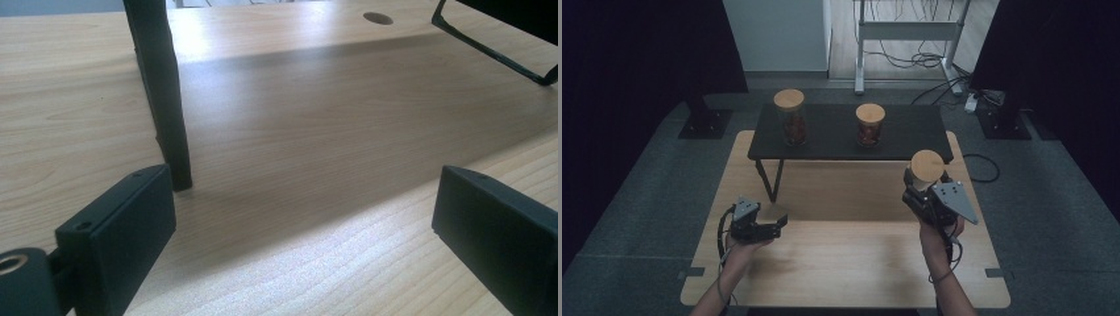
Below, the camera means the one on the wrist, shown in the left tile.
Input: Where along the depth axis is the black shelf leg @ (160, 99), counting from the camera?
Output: About 11.2 centimetres.
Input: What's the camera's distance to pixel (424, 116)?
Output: About 24.9 centimetres.
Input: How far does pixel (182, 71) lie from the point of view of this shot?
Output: About 25.6 centimetres.
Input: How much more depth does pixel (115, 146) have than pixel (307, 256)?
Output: About 3.8 centimetres.
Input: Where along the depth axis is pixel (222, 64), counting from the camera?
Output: About 27.1 centimetres.
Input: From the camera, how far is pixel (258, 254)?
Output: About 14.6 centimetres.
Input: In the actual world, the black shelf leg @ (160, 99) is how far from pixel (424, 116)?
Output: About 22.3 centimetres.
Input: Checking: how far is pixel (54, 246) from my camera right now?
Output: About 13.7 centimetres.
